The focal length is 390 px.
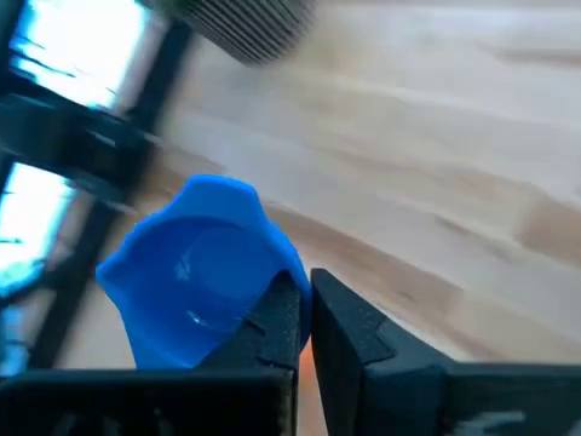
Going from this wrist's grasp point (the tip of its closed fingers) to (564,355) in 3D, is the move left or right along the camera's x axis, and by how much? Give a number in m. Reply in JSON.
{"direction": "right", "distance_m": 0.172}

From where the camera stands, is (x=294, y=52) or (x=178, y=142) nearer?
(x=294, y=52)

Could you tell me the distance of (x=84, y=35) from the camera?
0.759 metres

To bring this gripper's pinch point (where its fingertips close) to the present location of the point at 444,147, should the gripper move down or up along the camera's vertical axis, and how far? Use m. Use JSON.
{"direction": "up", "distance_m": 0.077}

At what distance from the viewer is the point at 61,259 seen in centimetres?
53.3

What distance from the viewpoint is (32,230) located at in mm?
707

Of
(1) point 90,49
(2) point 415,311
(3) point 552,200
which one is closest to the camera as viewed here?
(3) point 552,200

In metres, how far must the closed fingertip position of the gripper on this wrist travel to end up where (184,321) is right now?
0.040

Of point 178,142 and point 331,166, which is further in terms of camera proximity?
point 178,142

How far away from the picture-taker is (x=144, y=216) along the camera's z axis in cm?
53.4

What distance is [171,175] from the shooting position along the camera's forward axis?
52.2 cm

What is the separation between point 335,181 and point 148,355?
29.1 centimetres

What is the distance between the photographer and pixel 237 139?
1.530 feet

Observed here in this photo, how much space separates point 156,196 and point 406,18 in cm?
36.8

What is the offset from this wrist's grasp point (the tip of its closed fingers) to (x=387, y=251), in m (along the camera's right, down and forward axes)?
(0.078, 0.009, 0.229)

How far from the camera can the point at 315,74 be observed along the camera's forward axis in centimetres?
42.4

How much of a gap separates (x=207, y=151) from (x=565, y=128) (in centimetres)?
36.4

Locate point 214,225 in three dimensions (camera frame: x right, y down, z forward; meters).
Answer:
(-0.022, 0.002, 0.111)

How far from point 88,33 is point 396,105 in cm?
67.9

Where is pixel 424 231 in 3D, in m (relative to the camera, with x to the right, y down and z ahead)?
(0.108, 0.011, 0.326)

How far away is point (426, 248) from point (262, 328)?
27.6cm

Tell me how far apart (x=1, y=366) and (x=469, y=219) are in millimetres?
653

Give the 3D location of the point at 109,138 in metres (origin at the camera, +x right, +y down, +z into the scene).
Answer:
(-0.250, -0.109, 0.525)

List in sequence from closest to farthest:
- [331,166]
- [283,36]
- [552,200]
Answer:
[552,200] → [331,166] → [283,36]

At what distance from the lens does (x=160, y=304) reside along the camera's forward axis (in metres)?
0.117

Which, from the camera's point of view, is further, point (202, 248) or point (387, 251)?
point (387, 251)

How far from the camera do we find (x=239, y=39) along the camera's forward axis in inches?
16.62
